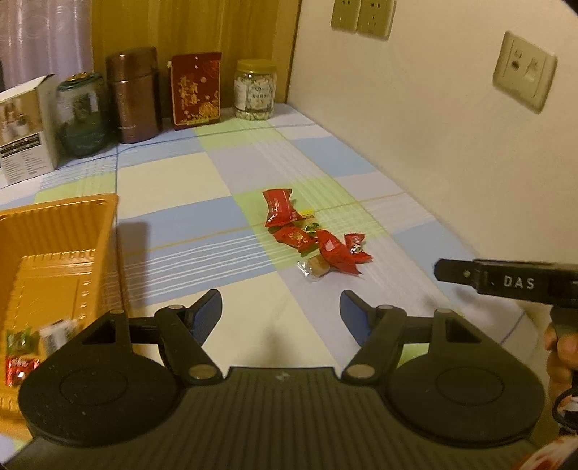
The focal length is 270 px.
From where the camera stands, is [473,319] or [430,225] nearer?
[473,319]

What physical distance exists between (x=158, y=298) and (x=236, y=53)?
58.2 cm

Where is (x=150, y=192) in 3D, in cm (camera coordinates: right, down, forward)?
(-19.8, -5.5, 37.3)

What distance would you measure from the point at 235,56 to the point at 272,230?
48.4 centimetres

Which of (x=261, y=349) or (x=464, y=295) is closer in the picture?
(x=261, y=349)

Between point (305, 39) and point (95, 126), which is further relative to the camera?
point (305, 39)

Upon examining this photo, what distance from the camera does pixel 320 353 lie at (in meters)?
0.230

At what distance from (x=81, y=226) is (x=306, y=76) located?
60.5 centimetres

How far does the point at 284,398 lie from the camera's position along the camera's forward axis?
0.169 ft

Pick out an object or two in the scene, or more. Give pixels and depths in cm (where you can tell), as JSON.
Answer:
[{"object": "brown canister", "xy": [133, 94], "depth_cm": 42.3}, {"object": "red packet", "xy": [196, 90], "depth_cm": 48.8}, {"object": "clear-wrapped tan sweet", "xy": [313, 268]}, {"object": "green jar", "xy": [81, 116], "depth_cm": 38.1}, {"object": "white box", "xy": [27, 126]}, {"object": "orange tray", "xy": [68, 230], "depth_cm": 25.9}]

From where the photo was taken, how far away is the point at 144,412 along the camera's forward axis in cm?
4.2

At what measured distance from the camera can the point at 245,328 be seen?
0.242 metres

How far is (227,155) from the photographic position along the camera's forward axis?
1.531 feet

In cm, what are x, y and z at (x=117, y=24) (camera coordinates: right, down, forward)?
(-34.4, -42.9, 36.3)

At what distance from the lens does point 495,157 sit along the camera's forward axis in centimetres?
28.1

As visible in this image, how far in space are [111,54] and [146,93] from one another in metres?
0.148

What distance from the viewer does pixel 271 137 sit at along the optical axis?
1.769 feet

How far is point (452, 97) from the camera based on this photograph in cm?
31.3
